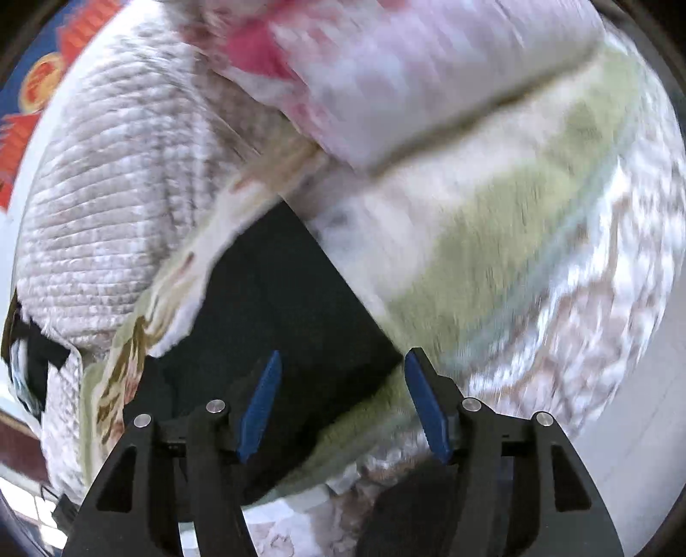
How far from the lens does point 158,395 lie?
24.8 cm

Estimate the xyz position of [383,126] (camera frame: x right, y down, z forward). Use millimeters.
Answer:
(27, -102, 143)

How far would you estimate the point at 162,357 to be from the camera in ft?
0.92

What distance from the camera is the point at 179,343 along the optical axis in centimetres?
27.3

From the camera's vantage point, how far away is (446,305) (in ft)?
0.42

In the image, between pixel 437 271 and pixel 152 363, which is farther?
pixel 152 363

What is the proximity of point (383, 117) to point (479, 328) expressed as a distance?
0.436 feet

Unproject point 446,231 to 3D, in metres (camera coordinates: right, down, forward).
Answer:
(0.057, -0.030, 0.133)

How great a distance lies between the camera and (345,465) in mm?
131

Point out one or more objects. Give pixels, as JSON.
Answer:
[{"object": "pants", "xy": [275, 309]}]

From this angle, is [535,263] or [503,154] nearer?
[535,263]

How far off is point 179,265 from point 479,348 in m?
0.45

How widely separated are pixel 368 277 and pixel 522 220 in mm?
97

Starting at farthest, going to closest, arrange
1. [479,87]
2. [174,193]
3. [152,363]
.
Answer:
[174,193] > [152,363] > [479,87]

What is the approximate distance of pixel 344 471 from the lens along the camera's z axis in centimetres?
13.2

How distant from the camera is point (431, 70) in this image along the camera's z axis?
10.9cm

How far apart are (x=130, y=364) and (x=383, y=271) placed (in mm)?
516

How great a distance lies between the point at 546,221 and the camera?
103mm
